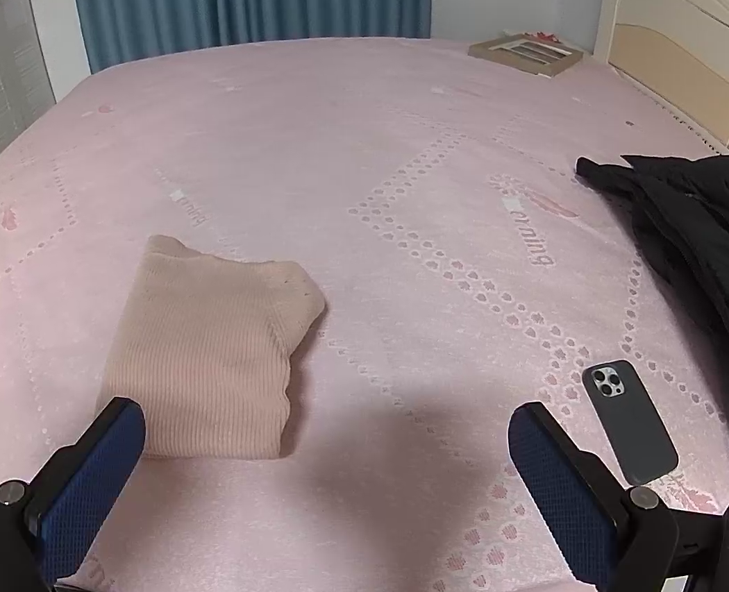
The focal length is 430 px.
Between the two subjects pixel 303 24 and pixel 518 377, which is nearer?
pixel 518 377

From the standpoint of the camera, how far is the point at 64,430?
34.5cm

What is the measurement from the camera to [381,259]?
0.541 meters

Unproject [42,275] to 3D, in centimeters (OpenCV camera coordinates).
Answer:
(-47.3, -2.8, 50.6)

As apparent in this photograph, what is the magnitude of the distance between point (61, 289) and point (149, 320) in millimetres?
213

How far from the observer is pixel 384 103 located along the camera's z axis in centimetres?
92.3

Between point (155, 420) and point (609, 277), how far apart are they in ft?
1.902

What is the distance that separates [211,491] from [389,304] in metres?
0.277

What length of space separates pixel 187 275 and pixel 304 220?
0.195 m

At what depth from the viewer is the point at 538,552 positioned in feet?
0.966

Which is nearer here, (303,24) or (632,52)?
(632,52)

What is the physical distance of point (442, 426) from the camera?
384mm

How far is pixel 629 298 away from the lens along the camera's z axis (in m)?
0.508

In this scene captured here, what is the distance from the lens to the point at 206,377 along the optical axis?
358 millimetres

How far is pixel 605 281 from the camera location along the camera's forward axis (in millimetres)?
529

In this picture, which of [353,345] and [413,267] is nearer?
[353,345]

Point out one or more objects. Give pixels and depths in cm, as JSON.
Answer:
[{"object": "dark smartphone", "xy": [629, 420], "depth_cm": 37.1}]

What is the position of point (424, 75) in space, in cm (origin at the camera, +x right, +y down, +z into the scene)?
(17.9, -61.3, 108.7)
